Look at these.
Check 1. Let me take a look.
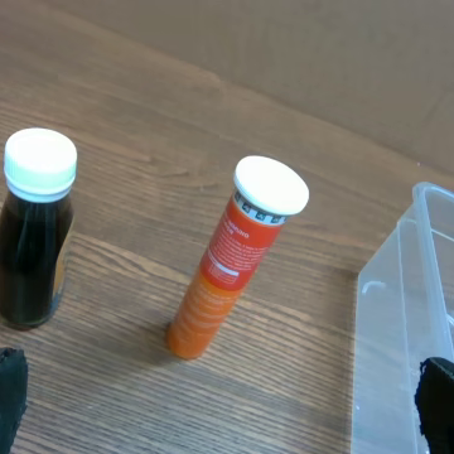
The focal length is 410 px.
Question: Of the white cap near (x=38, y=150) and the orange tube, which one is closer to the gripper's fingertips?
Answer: orange tube

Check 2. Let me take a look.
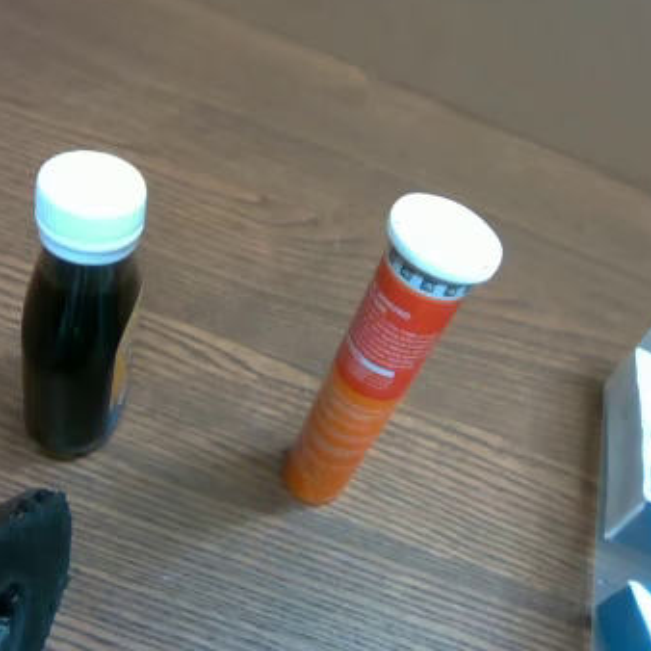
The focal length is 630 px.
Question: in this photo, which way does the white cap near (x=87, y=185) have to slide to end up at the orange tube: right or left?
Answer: right

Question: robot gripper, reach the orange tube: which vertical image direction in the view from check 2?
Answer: up

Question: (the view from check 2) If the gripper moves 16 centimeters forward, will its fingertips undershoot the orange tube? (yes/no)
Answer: no

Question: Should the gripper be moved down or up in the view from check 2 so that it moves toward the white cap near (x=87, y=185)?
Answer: up

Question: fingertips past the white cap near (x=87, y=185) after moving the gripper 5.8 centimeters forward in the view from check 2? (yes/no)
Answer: no

